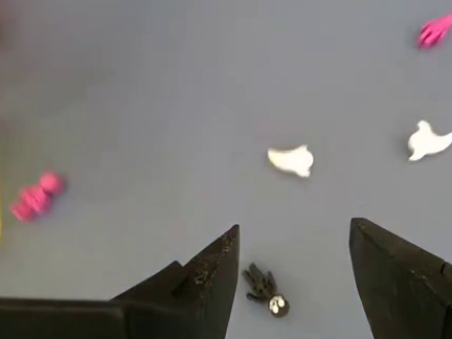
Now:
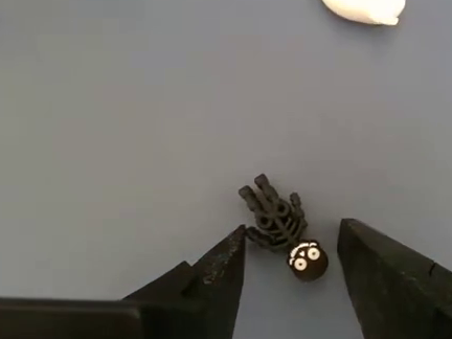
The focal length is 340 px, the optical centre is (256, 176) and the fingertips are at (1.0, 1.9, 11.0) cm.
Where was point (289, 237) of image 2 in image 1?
[268, 296]
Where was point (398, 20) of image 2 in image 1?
[309, 172]
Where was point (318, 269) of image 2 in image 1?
[284, 311]
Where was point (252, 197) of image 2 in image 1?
[248, 276]
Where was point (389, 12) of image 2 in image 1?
[305, 170]
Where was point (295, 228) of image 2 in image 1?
[271, 290]
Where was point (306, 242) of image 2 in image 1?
[277, 295]
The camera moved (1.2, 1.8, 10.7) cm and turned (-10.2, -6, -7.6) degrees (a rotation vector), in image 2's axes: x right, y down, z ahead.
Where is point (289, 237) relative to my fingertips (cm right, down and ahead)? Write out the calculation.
In image 1: (268, 296)
Lens distortion: small
With the camera's turn undone = (268, 296) rotated by (10.2, 6, 7.6) degrees = (291, 235)
Shift in x = 291 - 289 = 2 px, too small to triangulate
Estimated depth ≈ 9.8 cm
Right of the camera = (x - centre x) × depth / focal length = (289 - 256) × 9.8 / 340 = 1.0 cm
Down from the camera = (y - centre y) × depth / focal length = (237 - 176) × 9.8 / 340 = 1.8 cm
From the fingertips = (right, down, depth) - fingertips = (1.0, 1.8, 9.8) - (1.0, 1.9, 11.0) = (0.0, -0.1, -1.2) cm
If I closed now, would that point be between the fingertips? yes
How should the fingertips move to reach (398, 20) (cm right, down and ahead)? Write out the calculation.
In image 1: (309, 172)
Lens distortion: small
With the camera's turn undone = (309, 172) rotated by (10.2, 6, 7.6) degrees = (352, 120)
Shift in y = 120 - 20 = 100 px
Pixels from centre = 120 - 176 = -56 px
Depth = (focal length × move down - pixels from centre × move ahead) / shift = (340 × 1.8 - (-56) × 10.7) / 100 = (612 - (-599.2)) / 100 = 1211.2 / 100 = 12.1 cm
Right of the camera = (x - centre x) × depth / focal length = (398 - 256) × 12.1 / 340 = 5.1 cm
Down from the camera = (y - centre y) × depth / focal length = (20 - 176) × 12.1 / 340 = -5.6 cm
From the fingertips = (right, down, depth) - fingertips = (5.1, -5.6, 12.1) - (1.0, 1.9, 11.0) = (4.1, -7.5, 1.1) cm
If I closed now, would that point be between the fingertips? no
